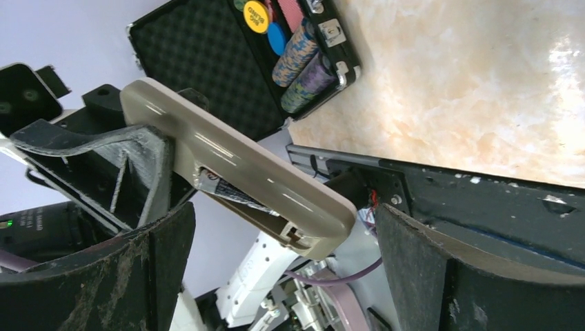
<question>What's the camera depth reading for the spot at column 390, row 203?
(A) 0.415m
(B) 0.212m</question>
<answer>(A)</answer>
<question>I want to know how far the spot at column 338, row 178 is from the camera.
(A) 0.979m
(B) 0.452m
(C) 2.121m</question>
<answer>(B)</answer>
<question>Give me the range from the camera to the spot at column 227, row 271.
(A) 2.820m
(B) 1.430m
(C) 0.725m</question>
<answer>(C)</answer>
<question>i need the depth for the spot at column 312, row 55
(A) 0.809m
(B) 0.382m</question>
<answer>(B)</answer>
